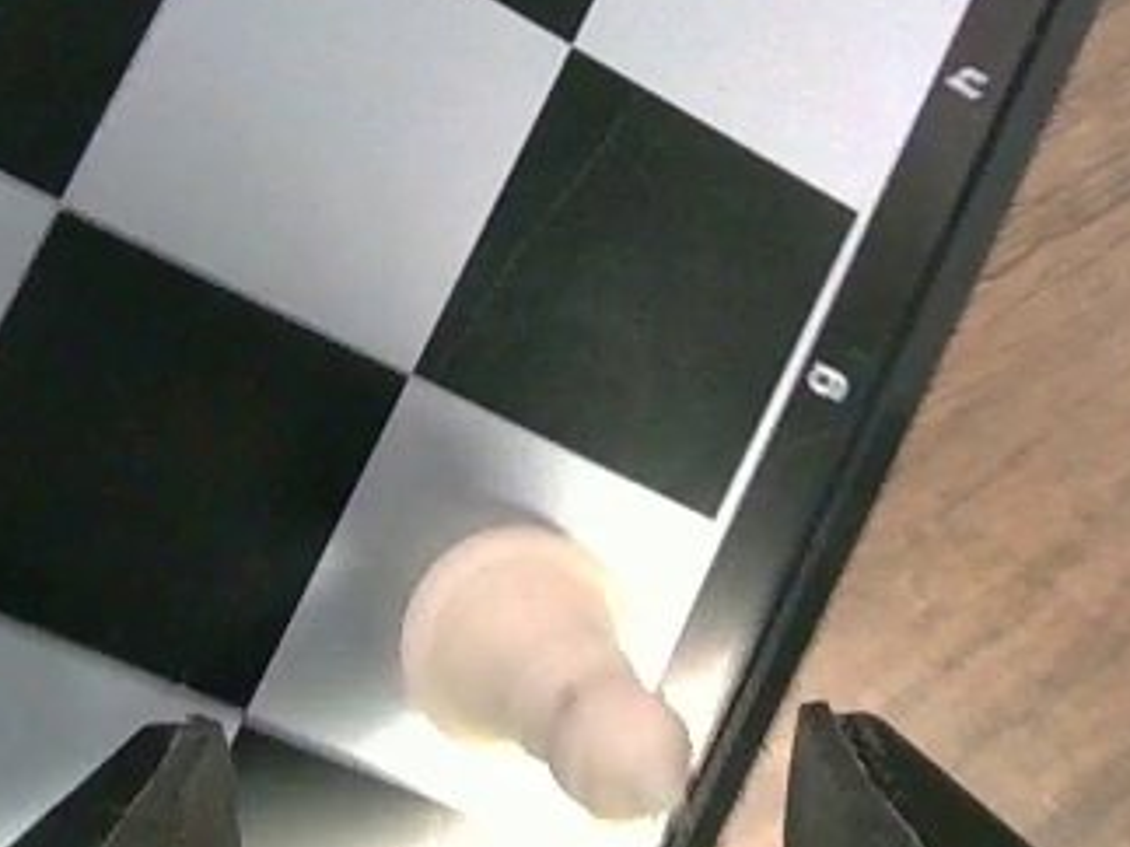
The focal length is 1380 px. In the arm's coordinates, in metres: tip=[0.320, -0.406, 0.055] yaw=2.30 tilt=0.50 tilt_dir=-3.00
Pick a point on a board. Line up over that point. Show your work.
Board: at (162, 40)
Spot straight below the gripper: (504, 784)
Offset right in the image ~ -0.022 m
Offset up in the image ~ 0.055 m
Image right, in the arm's axes = (cos(yaw), sin(yaw)) = (cos(2.30), sin(2.30)) = (-0.666, 0.746)
Image up, in the arm's axes = (-sin(yaw), cos(yaw)) = (-0.746, -0.666)
Move = offset right * image right + offset up * image up = -0.022 * (-0.666, 0.746) + 0.055 * (-0.746, -0.666) = (-0.026, -0.053) m
Goal = tip + move = (0.320, -0.406) + (-0.026, -0.053) = (0.294, -0.459) m
Distance to move = sqrt((-0.026)**2 + (-0.053)**2) = 0.059 m
Lined up to begin with (within 0.02 m)? 0.059 >= 0.02, so no
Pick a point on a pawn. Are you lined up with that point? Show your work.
Pawn: at (512, 656)
Spot straight below the gripper: (504, 784)
Offset right in the image ~ 0.002 m
Offset up in the image ~ 0.007 m
Image right, in the arm's axes = (cos(yaw), sin(yaw)) = (cos(2.30), sin(2.30)) = (-0.666, 0.746)
Image up, in the arm's axes = (-sin(yaw), cos(yaw)) = (-0.746, -0.666)
Move = offset right * image right + offset up * image up = 0.002 * (-0.666, 0.746) + 0.007 * (-0.746, -0.666) = (-0.007, -0.003) m
Goal = tip + move = (0.320, -0.406) + (-0.007, -0.003) = (0.313, -0.409) m
Distance to move = sqrt((-0.007)**2 + (-0.003)**2) = 0.008 m
Lined up (within 0.02 m)? 0.008 < 0.02, so yes
